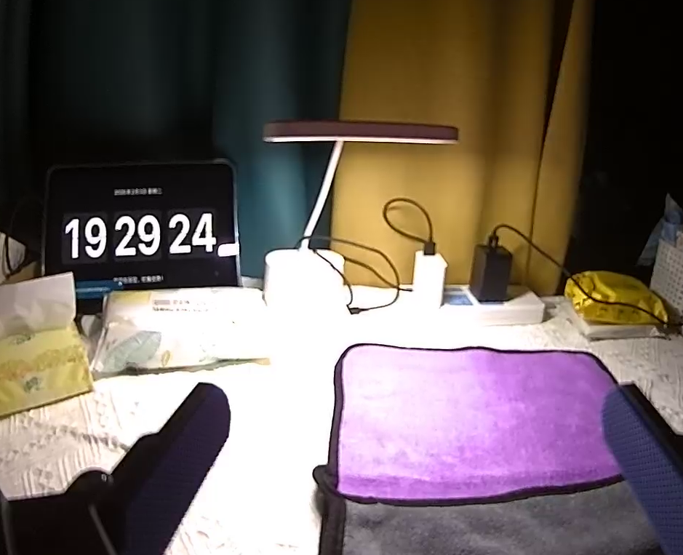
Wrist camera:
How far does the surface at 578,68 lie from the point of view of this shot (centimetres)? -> Looks like 43 cm.
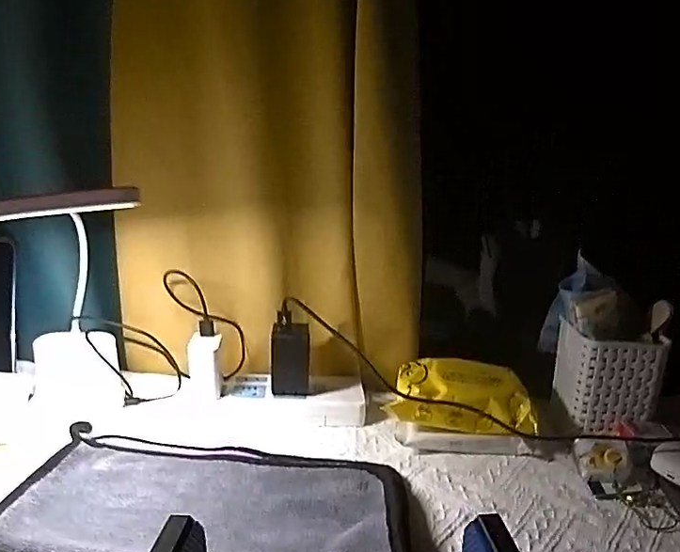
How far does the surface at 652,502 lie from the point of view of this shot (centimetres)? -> Looks like 43 cm.
